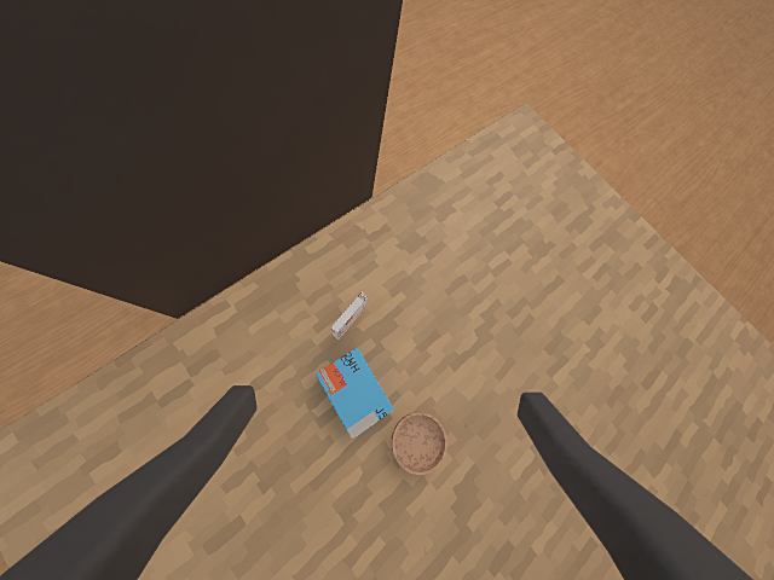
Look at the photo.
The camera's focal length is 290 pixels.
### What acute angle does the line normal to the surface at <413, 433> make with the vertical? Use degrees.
roughly 0 deg

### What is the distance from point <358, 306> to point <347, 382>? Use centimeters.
roughly 8.4 cm

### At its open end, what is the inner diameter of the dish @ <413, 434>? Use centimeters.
roughly 5.4 cm

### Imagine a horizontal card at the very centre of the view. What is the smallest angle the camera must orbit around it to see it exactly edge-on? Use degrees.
roughly 72 deg

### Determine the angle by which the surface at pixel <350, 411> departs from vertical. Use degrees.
roughly 90 deg

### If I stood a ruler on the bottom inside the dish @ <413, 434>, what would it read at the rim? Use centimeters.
roughly 1.0 cm

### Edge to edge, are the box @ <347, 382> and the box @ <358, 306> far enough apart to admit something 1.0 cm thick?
yes

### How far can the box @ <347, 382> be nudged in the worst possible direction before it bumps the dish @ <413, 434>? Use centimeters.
roughly 1.4 cm

